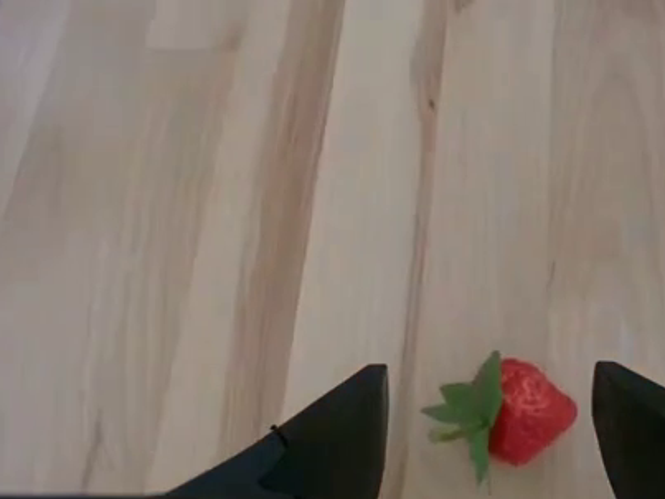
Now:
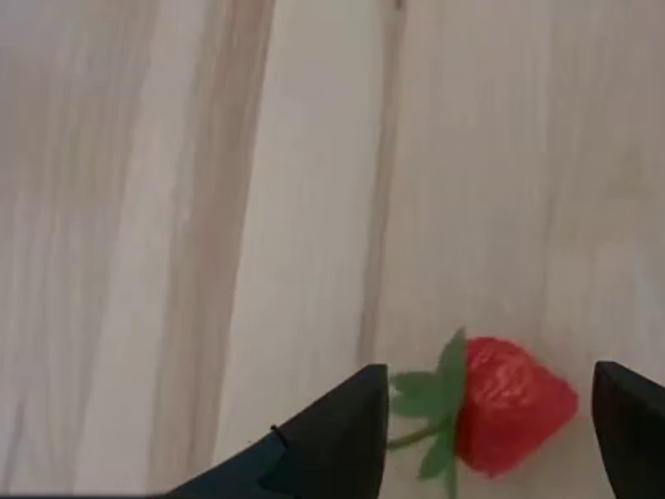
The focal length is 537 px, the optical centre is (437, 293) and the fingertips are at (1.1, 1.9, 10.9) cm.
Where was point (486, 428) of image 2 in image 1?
[514, 426]
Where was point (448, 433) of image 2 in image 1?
[484, 430]
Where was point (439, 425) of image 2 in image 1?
[478, 424]
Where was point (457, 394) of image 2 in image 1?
[494, 397]
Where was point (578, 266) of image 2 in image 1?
[574, 304]
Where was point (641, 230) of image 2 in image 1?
[620, 277]
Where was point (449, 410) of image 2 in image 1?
[486, 412]
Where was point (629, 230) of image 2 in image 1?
[611, 277]
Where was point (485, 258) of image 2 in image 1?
[503, 295]
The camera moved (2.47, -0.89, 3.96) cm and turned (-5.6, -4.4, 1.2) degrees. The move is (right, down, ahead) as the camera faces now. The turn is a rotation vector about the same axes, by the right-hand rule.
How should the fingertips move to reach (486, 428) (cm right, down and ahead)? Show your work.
Same point in image 1: (514, 426)
Lens distortion: small
With the camera's turn undone = (514, 426) rotated by (5.6, 4.4, -1.2) degrees = (557, 371)
Parallax in x = 557 - 486 = 71 px
Pixels from centre = 557 - 437 = 120 px
Depth = (focal length × move right - pixels from centre × move ahead) / parallax = (537 × 2.47 - 120 × 3.96) / 71 = (1326.39 - 475.2) / 71 = 851.19 / 71 = 12.0 cm
Right of the camera = (x - centre x) × depth / focal length = (486 - 437) × 12.0 / 537 = 1.1 cm
Down from the camera = (y - centre y) × depth / focal length = (428 - 293) × 12.0 / 537 = 3.0 cm
Offset = (right, down, depth) - fingertips = (1.1, 3.0, 12.0) - (1.1, 1.9, 10.9) = (0.0, 1.1, 1.1) cm
Between the fingers? maybe
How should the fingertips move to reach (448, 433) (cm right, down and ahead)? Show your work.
Same point in image 1: (484, 430)
Lens distortion: small
With the camera's turn undone = (484, 430) rotated by (5.6, 4.4, -1.2) degrees = (527, 375)
Parallax in x = 527 - 448 = 79 px
Pixels from centre = 527 - 437 = 90 px
Depth = (focal length × move right - pixels from centre × move ahead) / parallax = (537 × 2.47 - 90 × 3.96) / 79 = (1326.39 - 356.4) / 79 = 969.99 / 79 = 12.3 cm
Right of the camera = (x - centre x) × depth / focal length = (448 - 437) × 12.3 / 537 = 0.3 cm
Down from the camera = (y - centre y) × depth / focal length = (433 - 293) × 12.3 / 537 = 3.2 cm
Offset = (right, down, depth) - fingertips = (0.3, 3.2, 12.3) - (1.1, 1.9, 10.9) = (-0.8, 1.3, 1.4) cm
Between the fingers? maybe
